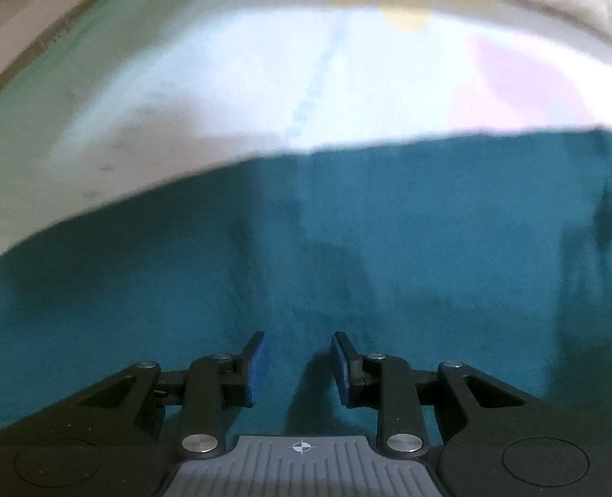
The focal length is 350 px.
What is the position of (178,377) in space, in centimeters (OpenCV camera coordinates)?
(-3.6, 3.6, 8.8)

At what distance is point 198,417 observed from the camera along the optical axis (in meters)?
0.07

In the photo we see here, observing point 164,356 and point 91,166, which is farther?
point 91,166

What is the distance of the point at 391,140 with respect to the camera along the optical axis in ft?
0.72

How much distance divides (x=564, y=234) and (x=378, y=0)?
0.34 meters

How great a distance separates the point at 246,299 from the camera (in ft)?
0.54

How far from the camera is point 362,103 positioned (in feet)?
0.79

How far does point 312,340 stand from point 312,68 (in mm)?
227

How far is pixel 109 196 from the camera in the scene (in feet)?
0.76

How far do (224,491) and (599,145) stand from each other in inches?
12.50

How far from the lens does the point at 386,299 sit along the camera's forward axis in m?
0.16

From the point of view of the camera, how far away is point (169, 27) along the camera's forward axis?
0.37 metres

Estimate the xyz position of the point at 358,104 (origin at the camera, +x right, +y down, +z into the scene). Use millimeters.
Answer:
(38, -107, 240)

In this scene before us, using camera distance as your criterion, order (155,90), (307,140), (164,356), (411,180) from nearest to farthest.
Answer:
(164,356) < (411,180) < (307,140) < (155,90)

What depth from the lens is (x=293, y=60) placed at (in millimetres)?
279

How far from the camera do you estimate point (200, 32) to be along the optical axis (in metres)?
0.34

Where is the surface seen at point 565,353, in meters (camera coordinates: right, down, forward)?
(0.137, 0.054, 0.141)

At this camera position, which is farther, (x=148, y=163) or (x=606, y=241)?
(x=148, y=163)

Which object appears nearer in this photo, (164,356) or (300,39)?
(164,356)

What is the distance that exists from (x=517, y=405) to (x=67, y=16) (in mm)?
834

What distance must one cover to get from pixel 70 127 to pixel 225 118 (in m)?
0.19

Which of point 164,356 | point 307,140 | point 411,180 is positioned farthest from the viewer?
point 307,140
